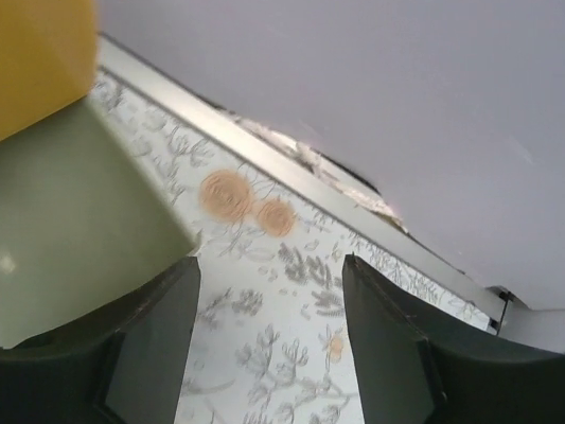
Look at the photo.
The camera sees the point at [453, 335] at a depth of 3 in.
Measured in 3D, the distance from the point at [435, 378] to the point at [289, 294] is 10 in.
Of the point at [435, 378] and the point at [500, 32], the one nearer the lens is the point at [435, 378].
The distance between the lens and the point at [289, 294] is 12 in.
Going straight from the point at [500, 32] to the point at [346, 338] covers 9 in.
